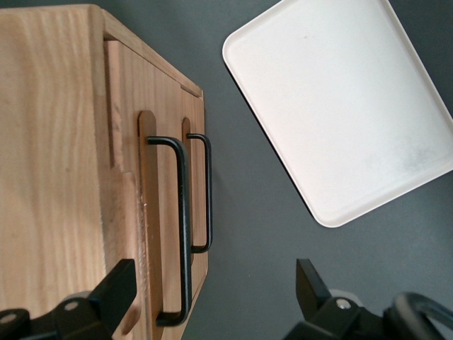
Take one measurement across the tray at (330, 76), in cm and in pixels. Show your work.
Physical span ≈ 26.9 cm
Edges: (269, 138), (417, 57)
Span in the image = √((417 - 269)² + (138 - 57)²) = 169 px
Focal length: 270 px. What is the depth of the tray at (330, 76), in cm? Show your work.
Depth = focal length × physical span / span in the image = 270 × 26.9 / 169 = 43.0 cm
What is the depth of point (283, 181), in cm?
48.9
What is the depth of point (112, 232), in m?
0.188
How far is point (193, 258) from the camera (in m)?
0.399
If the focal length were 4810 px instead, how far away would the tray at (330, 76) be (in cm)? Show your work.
Depth = focal length × physical span / span in the image = 4810 × 26.9 / 169 = 765.6 cm
